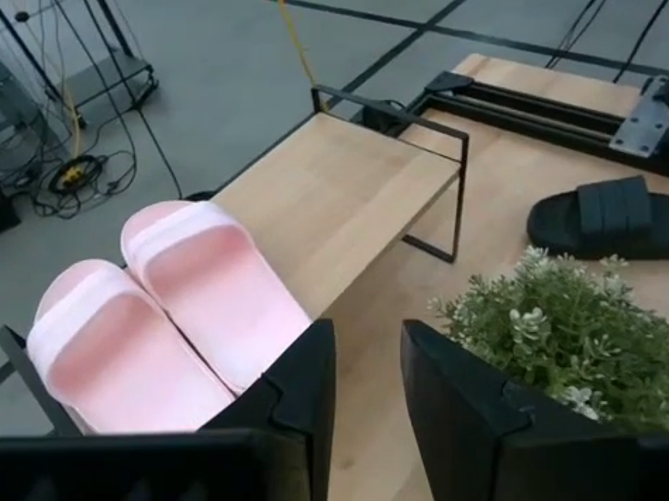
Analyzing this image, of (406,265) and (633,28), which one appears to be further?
(633,28)

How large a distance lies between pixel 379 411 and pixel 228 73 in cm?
269.7

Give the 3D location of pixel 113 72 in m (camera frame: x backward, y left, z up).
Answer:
(-2.811, 1.382, 1.113)

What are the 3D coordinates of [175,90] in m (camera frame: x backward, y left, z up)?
(-2.730, 0.961, 0.964)

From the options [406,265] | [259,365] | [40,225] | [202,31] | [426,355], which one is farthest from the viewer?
[202,31]

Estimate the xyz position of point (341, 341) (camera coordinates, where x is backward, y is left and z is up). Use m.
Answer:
(-0.519, -0.008, -0.103)

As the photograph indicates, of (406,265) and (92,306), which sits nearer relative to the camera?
(92,306)

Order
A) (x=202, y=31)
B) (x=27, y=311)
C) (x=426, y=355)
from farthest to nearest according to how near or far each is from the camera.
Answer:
(x=202, y=31) > (x=27, y=311) > (x=426, y=355)

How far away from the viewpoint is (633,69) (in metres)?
2.071

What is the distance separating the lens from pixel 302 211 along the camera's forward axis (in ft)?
1.494

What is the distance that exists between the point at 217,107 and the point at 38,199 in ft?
3.421

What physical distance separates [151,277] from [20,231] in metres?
2.252

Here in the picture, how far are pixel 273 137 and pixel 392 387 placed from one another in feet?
6.472

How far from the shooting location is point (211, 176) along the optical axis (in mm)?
2161

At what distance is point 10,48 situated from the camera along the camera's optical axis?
243.5 centimetres

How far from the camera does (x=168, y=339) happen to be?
340 mm

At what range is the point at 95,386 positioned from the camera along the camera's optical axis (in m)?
0.319

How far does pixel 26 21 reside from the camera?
7.622ft

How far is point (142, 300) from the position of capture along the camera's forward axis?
342 millimetres

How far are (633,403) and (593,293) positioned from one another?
0.219ft

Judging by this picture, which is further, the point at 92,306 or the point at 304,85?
the point at 304,85

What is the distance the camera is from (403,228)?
16.75 inches

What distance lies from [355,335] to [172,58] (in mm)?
3062
